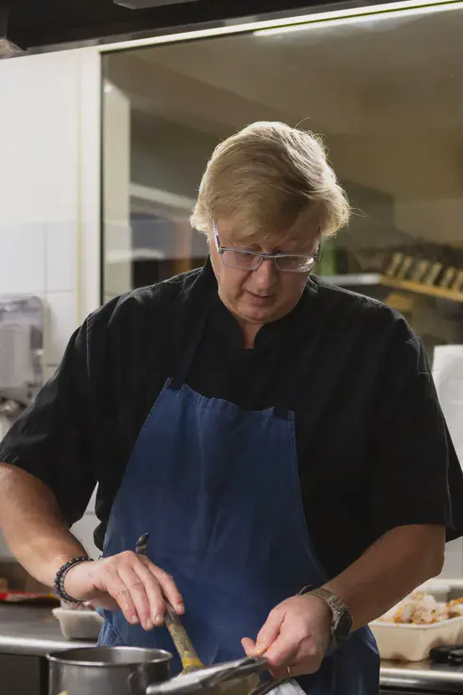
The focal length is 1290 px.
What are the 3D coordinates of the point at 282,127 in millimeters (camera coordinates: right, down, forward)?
(78, -338, 2033)

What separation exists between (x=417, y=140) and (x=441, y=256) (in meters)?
0.34

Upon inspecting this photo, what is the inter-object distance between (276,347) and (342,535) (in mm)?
317

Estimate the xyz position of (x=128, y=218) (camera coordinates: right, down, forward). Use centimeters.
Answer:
(-33, -41, 411)

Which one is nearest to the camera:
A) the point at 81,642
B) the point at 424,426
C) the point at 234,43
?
the point at 424,426

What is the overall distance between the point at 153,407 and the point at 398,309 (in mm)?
1660

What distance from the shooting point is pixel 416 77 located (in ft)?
12.0

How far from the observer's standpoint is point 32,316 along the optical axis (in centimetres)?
408

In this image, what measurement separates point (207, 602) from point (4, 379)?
2.12 metres

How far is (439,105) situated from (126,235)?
1058 mm

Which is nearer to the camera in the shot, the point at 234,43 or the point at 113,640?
the point at 113,640

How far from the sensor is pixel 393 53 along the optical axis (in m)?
3.69

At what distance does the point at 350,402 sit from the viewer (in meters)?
2.02

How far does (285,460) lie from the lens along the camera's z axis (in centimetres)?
200

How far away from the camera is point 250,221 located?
195 cm

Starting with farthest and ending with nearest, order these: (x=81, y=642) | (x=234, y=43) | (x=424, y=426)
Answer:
(x=234, y=43) → (x=81, y=642) → (x=424, y=426)

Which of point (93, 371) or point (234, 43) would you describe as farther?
point (234, 43)

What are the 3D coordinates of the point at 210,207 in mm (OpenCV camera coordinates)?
(-33, -216, 2027)

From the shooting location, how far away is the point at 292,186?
1973mm

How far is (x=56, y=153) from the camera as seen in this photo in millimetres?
4164

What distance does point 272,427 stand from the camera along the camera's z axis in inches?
79.8

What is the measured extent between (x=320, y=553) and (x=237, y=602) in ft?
0.49

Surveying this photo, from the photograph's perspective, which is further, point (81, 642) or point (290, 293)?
point (81, 642)
